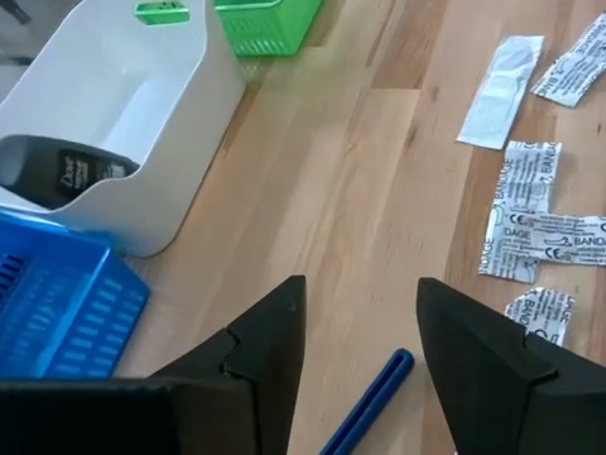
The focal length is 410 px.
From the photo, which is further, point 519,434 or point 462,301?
point 462,301

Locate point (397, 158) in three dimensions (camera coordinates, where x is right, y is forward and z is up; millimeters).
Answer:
(62, 268, 46)

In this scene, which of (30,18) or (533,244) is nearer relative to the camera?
(533,244)

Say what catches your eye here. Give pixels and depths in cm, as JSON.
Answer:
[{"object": "blue razor", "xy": [364, 401], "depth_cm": 19.9}]

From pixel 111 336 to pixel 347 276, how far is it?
0.496 feet

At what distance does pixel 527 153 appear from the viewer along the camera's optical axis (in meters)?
0.23

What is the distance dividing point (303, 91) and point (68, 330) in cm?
23.2

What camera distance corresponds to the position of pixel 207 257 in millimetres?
285

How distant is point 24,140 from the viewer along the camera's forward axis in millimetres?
247

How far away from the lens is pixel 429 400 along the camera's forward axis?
195 millimetres

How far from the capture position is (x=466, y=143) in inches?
10.01

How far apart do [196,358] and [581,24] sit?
328 millimetres

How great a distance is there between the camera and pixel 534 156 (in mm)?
230

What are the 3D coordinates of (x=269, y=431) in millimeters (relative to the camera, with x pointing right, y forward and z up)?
(-6, 69, -34)

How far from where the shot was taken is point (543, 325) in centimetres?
18.8

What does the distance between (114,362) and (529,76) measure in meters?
0.33

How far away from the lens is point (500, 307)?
203mm

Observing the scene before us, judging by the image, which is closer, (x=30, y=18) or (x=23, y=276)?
(x=23, y=276)
